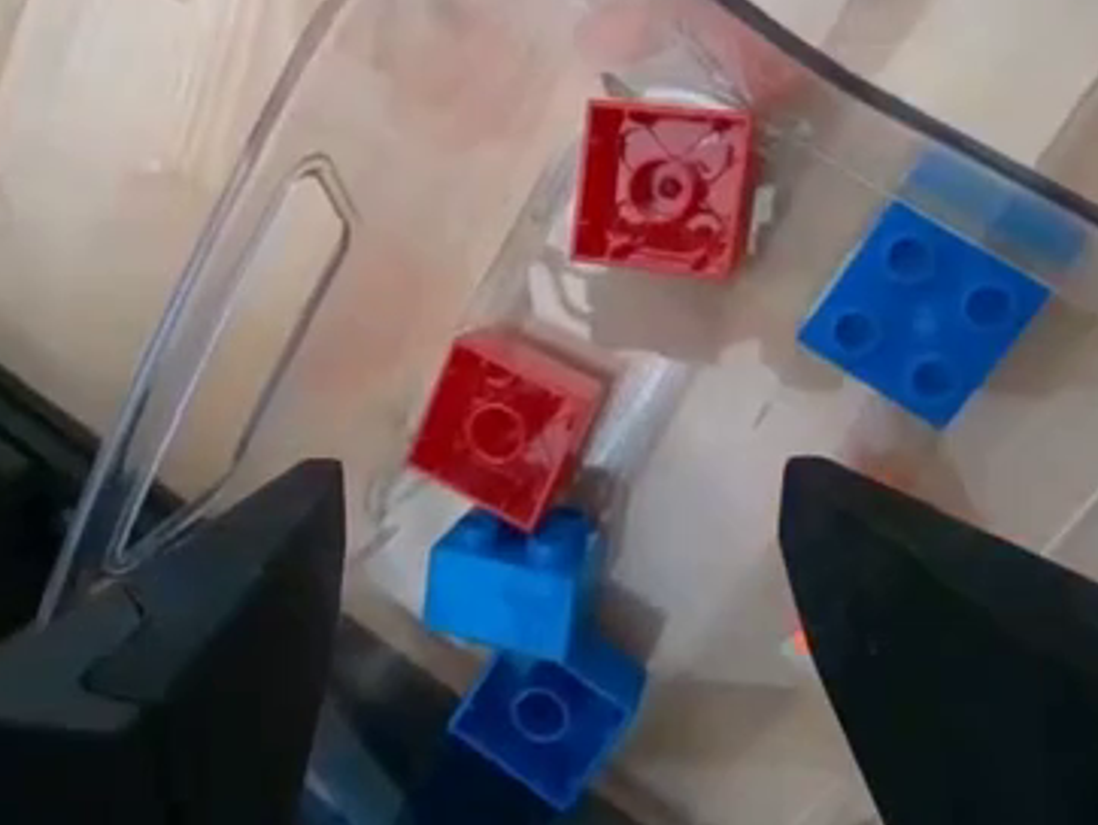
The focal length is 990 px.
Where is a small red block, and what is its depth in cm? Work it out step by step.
Pixel: (511, 404)
Opposite edges: (434, 389), (578, 461)
Size in the image = sqrt((578 - 434)^2 + (461 - 389)^2) = 161 px
Actual size: about 3.4 cm
Depth = focal length * actual size / size in the image = 990 * 3.4 / 161 = 20.9 cm
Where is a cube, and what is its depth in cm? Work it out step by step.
Pixel: (923, 313)
Opposite edges: (845, 267), (997, 361)
Size in the image = sqrt((997 - 845)^2 + (361 - 267)^2) = 179 px
Actual size: about 3.1 cm
Depth = focal length * actual size / size in the image = 990 * 3.1 / 179 = 17.1 cm
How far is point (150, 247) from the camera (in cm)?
26.3
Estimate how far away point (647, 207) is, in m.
0.20
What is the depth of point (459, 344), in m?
0.21
